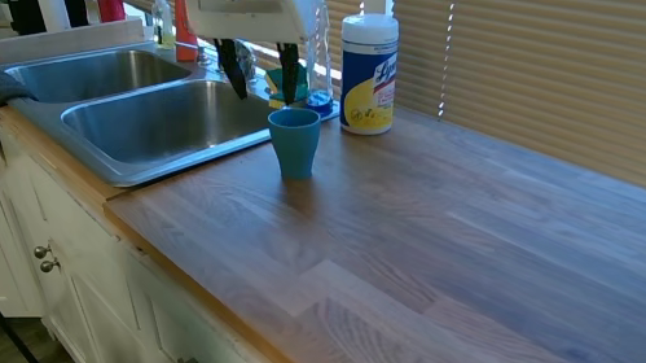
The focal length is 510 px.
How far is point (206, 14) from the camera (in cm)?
70.9
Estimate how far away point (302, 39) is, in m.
0.66
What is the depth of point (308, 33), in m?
0.65
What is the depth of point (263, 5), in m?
0.66
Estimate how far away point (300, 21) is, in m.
0.64
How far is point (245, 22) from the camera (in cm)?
68.4
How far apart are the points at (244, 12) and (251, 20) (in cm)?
1.4
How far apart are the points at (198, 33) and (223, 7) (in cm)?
6.7
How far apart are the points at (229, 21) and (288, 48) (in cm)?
9.1
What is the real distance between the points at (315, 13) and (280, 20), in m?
0.04
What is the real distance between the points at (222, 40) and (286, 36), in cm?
12.1
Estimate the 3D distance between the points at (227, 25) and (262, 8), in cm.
6.7
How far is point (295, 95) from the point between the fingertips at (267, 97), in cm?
4.9
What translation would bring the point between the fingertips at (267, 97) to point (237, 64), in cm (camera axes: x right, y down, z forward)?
-4.2, -4.7, -1.2
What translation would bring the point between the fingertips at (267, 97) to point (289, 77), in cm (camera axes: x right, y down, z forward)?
3.7, -1.7, -5.5
